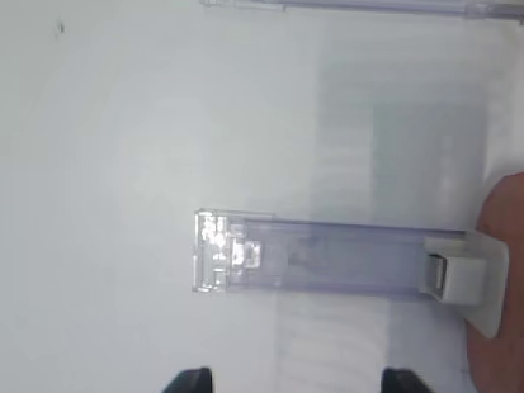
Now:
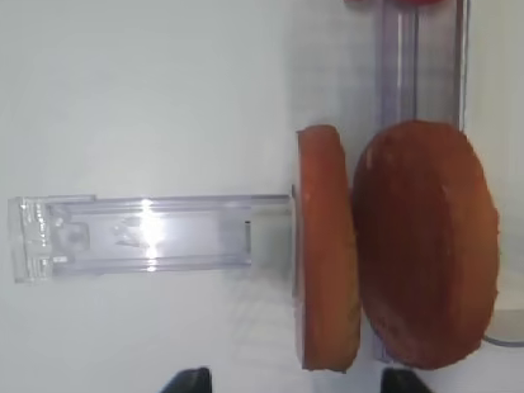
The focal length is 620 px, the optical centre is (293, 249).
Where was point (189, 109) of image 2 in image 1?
[378, 140]
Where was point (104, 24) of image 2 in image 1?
[310, 53]
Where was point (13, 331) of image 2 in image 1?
[181, 337]
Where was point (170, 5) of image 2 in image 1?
[375, 40]
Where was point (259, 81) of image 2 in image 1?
[450, 119]
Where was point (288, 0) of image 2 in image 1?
[489, 43]
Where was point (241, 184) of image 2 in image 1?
[419, 217]
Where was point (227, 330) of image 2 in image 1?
[385, 357]
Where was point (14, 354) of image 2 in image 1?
[179, 359]
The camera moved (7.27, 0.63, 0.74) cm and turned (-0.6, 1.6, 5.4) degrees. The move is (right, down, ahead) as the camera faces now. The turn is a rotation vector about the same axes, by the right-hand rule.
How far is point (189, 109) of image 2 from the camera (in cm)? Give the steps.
Same point in image 1: (378, 140)
Lens distortion: small
Corrected for the turn = (378, 140) rotated by (0.6, -1.6, -5.4) degrees = (350, 127)
Parallax in x = 350 - 189 = 161 px
Pixels from centre = 350 - 293 = 57 px
Depth = (focal length * move right - pixels from centre * move ahead) / parallax = (620 * 7.27 - 57 * 0.74) / 161 = (4507.4 - 42.18) / 161 = 4465.22 / 161 = 27.7 cm
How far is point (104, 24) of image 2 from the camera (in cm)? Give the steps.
Same point in image 1: (310, 53)
Lens distortion: small
Corrected for the turn = (310, 53) rotated by (0.6, -1.6, -5.4) degrees = (274, 46)
Parallax in x = 274 - 104 = 170 px
Pixels from centre = 274 - 293 = -19 px
Depth = (focal length * move right - pixels from centre * move ahead) / parallax = (620 * 7.27 - (-19) * 0.74) / 170 = (4507.4 - (-14.06)) / 170 = 4521.46 / 170 = 26.6 cm
